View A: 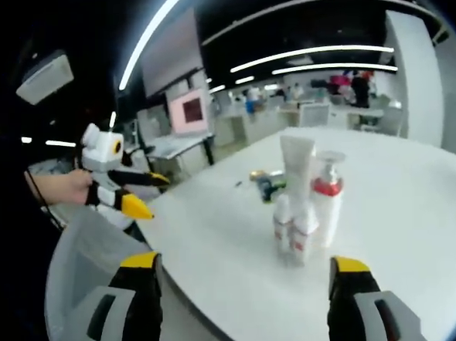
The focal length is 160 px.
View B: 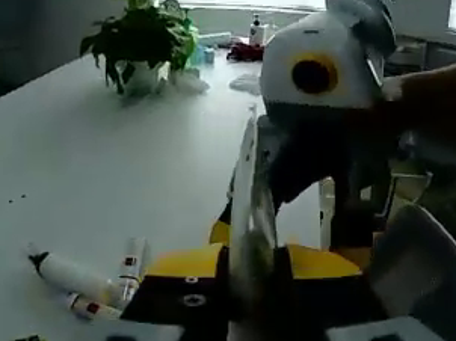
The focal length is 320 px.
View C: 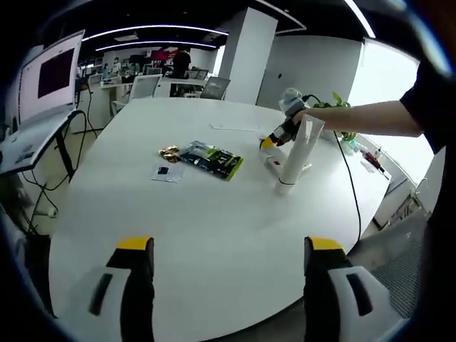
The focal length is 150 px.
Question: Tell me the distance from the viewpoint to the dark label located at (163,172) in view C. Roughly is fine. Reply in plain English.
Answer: Along the camera's viewing axis, the dark label located at (163,172) in view C is 31 centimeters out.

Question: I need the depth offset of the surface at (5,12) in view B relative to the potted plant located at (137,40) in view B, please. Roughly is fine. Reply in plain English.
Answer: The range offset of the surface at (5,12) in view B beyond the potted plant located at (137,40) in view B is 161 centimeters.

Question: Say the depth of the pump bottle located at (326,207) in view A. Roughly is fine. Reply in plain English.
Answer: From where the picture was taken, the pump bottle located at (326,207) in view A is about 19 centimeters away.

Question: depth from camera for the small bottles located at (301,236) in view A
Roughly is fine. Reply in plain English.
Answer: The distance between the lens and the small bottles located at (301,236) in view A is 19 centimeters.

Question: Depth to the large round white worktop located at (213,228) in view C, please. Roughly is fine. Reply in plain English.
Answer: From where the picture was taken, the large round white worktop located at (213,228) in view C is about 23 centimeters away.

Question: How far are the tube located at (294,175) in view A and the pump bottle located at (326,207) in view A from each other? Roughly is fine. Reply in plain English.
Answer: The estimated distance from the pump bottle located at (326,207) in view A to the tube located at (294,175) in view A is 7 centimeters.

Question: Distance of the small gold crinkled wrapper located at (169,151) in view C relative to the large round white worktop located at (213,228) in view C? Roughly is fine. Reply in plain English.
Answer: The estimated distance from the small gold crinkled wrapper located at (169,151) in view C to the large round white worktop located at (213,228) in view C is 24 centimeters.

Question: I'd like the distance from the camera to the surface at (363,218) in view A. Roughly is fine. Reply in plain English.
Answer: Measured from the camera, the surface at (363,218) in view A is 25 centimeters away.

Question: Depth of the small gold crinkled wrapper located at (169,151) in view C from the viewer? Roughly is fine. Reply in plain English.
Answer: The estimated depth of the small gold crinkled wrapper located at (169,151) in view C from the camera is 37 centimeters.

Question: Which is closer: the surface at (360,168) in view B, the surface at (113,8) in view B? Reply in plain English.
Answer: Between the surface at (360,168) in view B and the surface at (113,8) in view B, the lens is nearest to the surface at (360,168) in view B.

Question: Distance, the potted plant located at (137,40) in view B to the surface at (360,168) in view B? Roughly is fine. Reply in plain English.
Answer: The straight-line distance between the potted plant located at (137,40) in view B and the surface at (360,168) in view B is 93 centimeters.

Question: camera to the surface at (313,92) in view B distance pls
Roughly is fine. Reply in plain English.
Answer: Seen from the camera, the surface at (313,92) in view B lies at a depth of 17 centimeters.

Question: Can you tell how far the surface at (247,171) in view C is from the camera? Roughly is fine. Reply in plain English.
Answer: The range from the camera to the surface at (247,171) in view C is 38 centimeters.

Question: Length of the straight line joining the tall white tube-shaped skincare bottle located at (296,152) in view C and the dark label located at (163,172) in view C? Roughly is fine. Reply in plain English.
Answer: The distance separating the tall white tube-shaped skincare bottle located at (296,152) in view C and the dark label located at (163,172) in view C is roughly 28 centimeters.

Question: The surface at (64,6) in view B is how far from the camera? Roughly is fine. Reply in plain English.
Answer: The estimated depth of the surface at (64,6) in view B from the camera is 242 centimeters.

